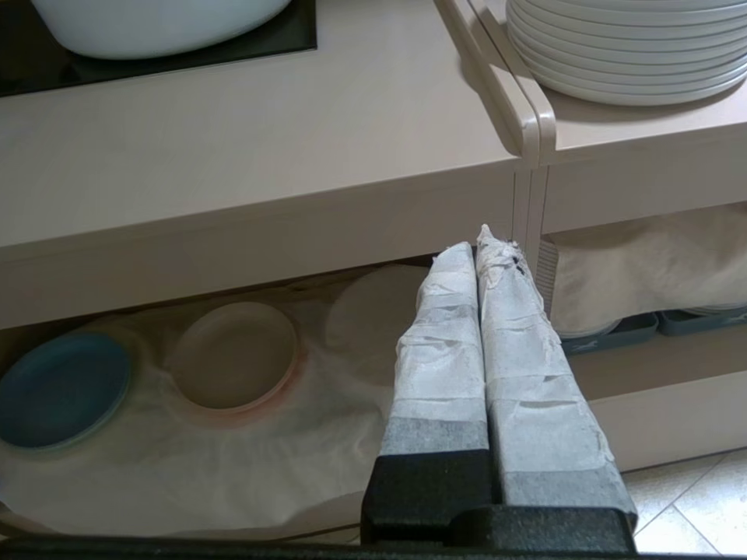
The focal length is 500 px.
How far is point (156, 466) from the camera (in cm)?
73.0
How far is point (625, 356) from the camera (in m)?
0.825
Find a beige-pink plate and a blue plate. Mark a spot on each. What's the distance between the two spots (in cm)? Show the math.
Beige-pink plate: pixel (233, 354), depth ~ 80.2 cm
Blue plate: pixel (58, 390), depth ~ 77.8 cm
Difference in the image plane ~ 27.4 cm
Depth difference = 80.2 - 77.8 = 2.4 cm
Distance = sqrt(difference in the image plane**2 + depth difference**2) = sqrt(27.4**2 + 2.4**2) = 27.5 cm
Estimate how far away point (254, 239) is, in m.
0.426
